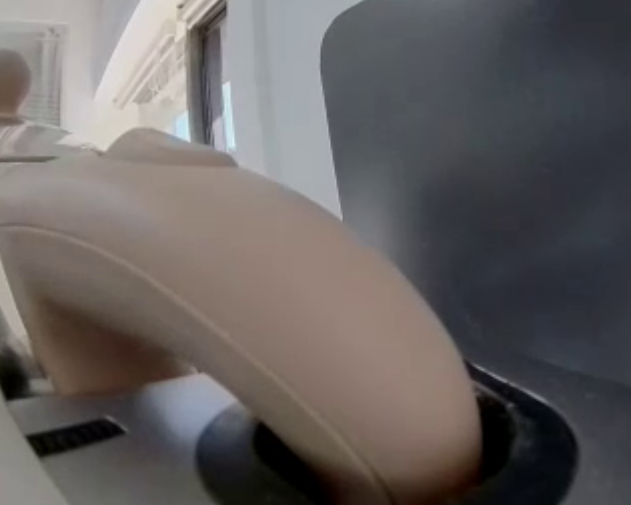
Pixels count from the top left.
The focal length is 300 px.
Input: Compare the depth of the point at <345, 173> and the point at <283, 403>. Which is farther?
Output: The point at <345, 173>.
Input: Does the point at <287, 87> or the point at <221, 119> sit farther from the camera?
Output: The point at <221, 119>.
Input: What distance separates the point at <239, 275> from the camera?
Output: ~2.5 inches.
